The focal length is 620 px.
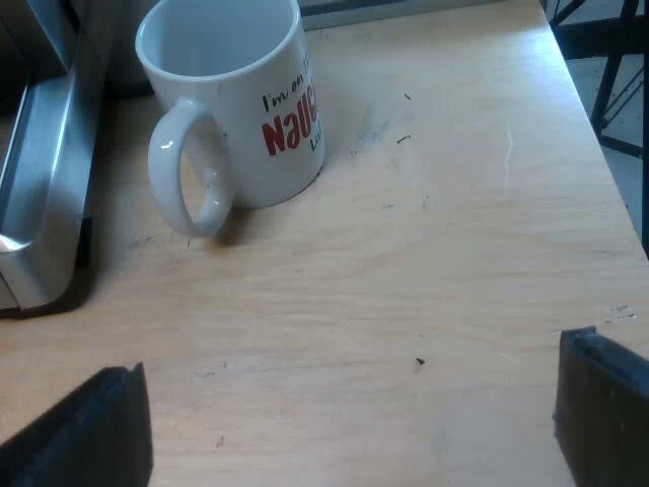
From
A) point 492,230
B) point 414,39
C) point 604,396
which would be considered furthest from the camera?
point 414,39

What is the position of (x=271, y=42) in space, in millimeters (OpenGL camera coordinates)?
(-34, 115, -337)

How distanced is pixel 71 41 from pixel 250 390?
0.24m

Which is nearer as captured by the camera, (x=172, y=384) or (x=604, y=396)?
(x=604, y=396)

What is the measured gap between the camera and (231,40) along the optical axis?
0.34 m

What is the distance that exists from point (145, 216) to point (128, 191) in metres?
0.03

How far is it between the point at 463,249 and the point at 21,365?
9.17 inches

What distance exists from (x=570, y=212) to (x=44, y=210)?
0.878 feet

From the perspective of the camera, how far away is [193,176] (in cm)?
37.8

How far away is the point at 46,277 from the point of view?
1.015ft

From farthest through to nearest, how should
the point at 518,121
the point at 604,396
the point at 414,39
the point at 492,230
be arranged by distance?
1. the point at 414,39
2. the point at 518,121
3. the point at 492,230
4. the point at 604,396

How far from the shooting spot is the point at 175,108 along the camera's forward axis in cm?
28.9

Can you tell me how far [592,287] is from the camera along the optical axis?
301mm

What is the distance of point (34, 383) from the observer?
12.19 inches

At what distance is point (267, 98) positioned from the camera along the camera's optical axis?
0.30 metres

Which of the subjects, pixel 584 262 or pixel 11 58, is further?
pixel 11 58

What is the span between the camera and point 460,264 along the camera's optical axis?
0.32m

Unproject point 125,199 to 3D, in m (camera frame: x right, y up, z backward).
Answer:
(-0.125, 0.033, -0.373)

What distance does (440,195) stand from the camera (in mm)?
345

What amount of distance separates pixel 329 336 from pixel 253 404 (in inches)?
1.90

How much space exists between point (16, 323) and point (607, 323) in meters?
0.30

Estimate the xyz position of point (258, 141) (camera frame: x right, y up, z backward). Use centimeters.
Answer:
(-3.8, 5.7, -31.2)
